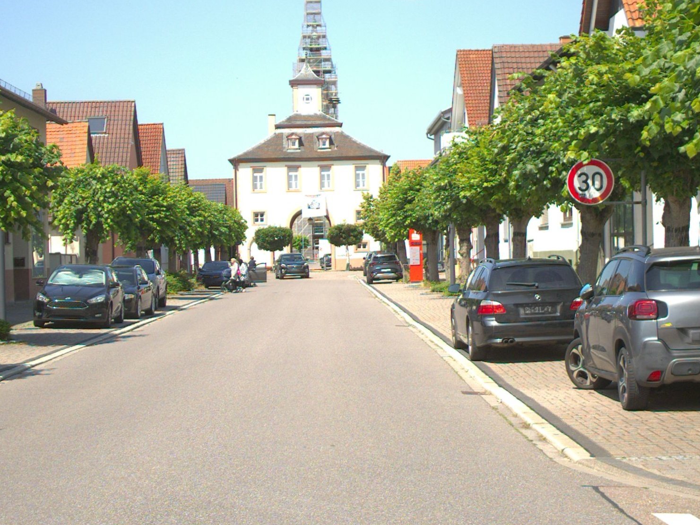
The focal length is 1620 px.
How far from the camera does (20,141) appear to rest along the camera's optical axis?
30.1 metres

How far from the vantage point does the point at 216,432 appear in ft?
47.6

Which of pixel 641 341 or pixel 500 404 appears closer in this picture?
pixel 641 341

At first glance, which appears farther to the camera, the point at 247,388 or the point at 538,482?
the point at 247,388

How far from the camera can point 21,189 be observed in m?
29.5

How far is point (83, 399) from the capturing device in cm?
1899

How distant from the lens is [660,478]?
11794mm

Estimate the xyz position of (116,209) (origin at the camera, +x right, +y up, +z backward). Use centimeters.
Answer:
(-683, 154, -4720)

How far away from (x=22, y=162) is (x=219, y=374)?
9507 mm

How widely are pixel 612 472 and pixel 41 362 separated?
14744 millimetres

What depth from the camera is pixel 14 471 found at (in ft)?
39.8

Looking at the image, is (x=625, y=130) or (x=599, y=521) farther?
(x=625, y=130)

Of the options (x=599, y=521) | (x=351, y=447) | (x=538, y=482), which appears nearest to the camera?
(x=599, y=521)

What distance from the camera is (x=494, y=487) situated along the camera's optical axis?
11139mm

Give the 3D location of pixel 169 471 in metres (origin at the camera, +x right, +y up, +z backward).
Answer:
(-1.31, -1.51, -11.73)

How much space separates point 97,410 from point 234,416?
200 centimetres

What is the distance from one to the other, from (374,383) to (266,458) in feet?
26.2

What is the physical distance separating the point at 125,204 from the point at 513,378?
27.7 meters

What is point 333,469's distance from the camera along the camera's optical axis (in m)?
11.9

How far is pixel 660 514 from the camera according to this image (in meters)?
10.1

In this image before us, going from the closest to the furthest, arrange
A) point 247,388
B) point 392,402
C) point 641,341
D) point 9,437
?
1. point 9,437
2. point 641,341
3. point 392,402
4. point 247,388

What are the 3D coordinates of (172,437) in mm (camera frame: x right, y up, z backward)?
(-1566, -1534, -14252)

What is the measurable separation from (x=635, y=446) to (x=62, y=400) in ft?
26.7
